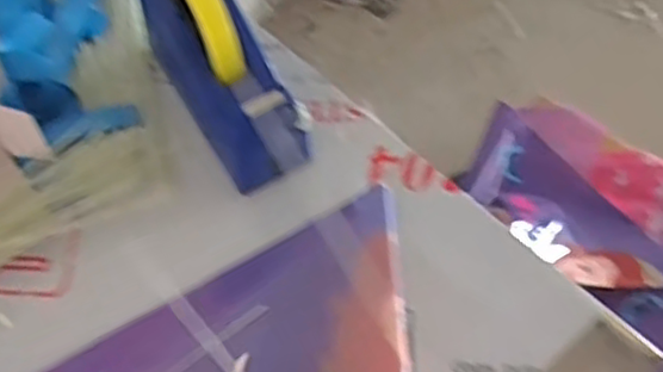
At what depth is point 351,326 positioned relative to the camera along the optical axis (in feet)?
1.927

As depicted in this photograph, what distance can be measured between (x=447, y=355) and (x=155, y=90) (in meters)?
0.361

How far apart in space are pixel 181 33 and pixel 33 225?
0.202 m

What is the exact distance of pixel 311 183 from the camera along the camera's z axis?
25.71 inches

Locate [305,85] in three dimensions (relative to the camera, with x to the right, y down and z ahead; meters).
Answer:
(-0.026, -0.091, 0.722)

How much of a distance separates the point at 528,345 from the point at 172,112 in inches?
14.58

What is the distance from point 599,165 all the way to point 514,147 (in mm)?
114

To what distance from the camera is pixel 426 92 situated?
4.180ft

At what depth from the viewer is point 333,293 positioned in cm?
59.3

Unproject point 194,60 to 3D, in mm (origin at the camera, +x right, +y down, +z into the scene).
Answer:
(-112, -101, 625)

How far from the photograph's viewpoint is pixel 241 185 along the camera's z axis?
2.128 feet

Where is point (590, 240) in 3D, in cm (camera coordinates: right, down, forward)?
(32.1, 7.1, 99.0)

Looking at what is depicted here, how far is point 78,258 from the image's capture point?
62.0cm

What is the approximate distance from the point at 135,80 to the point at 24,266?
8.20 inches

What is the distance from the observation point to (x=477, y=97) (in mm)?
1254

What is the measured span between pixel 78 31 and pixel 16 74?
8.0 centimetres

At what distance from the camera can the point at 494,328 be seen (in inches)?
23.42

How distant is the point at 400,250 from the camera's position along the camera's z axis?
61.7 cm
